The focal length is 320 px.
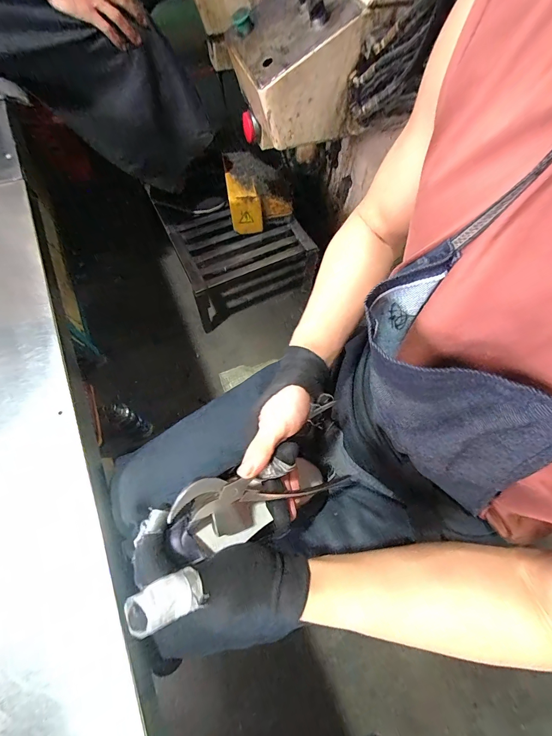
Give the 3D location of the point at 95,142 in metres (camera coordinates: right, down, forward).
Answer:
(-0.484, -0.605, 0.848)

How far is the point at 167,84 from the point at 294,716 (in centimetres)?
175.6

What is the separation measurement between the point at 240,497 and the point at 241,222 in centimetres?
100.6

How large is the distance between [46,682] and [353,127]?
1042mm

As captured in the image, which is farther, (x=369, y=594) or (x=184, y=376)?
(x=184, y=376)

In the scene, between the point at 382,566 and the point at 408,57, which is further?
the point at 408,57

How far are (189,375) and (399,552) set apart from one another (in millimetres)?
1006

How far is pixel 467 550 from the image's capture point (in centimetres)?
27.9

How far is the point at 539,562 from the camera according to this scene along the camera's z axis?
251mm

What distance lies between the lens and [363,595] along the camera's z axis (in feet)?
0.852

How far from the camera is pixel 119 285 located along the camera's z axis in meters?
1.173

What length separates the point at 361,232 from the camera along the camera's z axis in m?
0.383

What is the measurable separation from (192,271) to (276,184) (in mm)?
459

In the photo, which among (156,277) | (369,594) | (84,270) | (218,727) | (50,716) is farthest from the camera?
(156,277)

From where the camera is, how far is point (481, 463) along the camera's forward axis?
9.32 inches

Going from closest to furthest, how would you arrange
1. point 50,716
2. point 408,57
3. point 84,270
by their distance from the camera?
point 50,716 < point 408,57 < point 84,270

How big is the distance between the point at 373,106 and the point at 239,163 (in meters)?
0.569

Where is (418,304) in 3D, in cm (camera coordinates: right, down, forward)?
(11.1, -5.0, 24.7)

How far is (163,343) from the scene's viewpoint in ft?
4.063

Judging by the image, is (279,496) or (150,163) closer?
(279,496)

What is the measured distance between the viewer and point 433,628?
255mm

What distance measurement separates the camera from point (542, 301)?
0.179 metres

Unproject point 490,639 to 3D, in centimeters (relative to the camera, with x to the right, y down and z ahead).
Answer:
(16.6, 21.0, 24.5)
